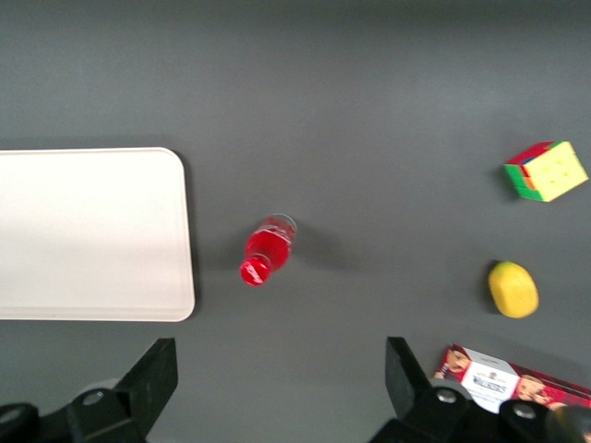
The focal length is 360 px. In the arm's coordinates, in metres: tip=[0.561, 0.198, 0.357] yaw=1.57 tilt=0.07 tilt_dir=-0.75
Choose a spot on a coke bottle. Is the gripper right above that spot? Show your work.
Coke bottle: at (266, 252)
Where the gripper would land: (306, 212)
Offset right in the image ≈ -0.039 m
Offset up in the image ≈ -0.020 m
Image right, in the arm's axes = (cos(yaw), sin(yaw)) = (cos(1.57), sin(1.57)) = (0.001, 1.000)
Image up, in the arm's axes = (-sin(yaw), cos(yaw)) = (-1.000, 0.001)
Move = offset right × image right + offset up × image up = -0.039 × (0.001, 1.000) + (-0.020) × (-1.000, 0.001) = (0.020, -0.039) m
Goal = tip + move = (0.561, 0.198) + (0.020, -0.039) = (0.581, 0.159) m
Length of the move = √(0.020² + (-0.039)²) = 0.044 m
Lined up (within 0.02 m)? 0.044 ≥ 0.02, so no
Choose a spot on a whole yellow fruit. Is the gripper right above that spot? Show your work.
Whole yellow fruit: at (512, 289)
Where the gripper would land: (306, 212)
Offset right in the image ≈ 0.282 m
Offset up in the image ≈ -0.103 m
Image right, in the arm's axes = (cos(yaw), sin(yaw)) = (cos(1.57), sin(1.57)) = (0.001, 1.000)
Image up, in the arm's axes = (-sin(yaw), cos(yaw)) = (-1.000, 0.001)
Move = offset right × image right + offset up × image up = 0.282 × (0.001, 1.000) + (-0.103) × (-1.000, 0.001) = (0.103, 0.282) m
Goal = tip + move = (0.561, 0.198) + (0.103, 0.282) = (0.664, 0.480) m
Length of the move = √(0.103² + 0.282²) = 0.300 m
Lined up (within 0.02 m)? 0.300 ≥ 0.02, so no
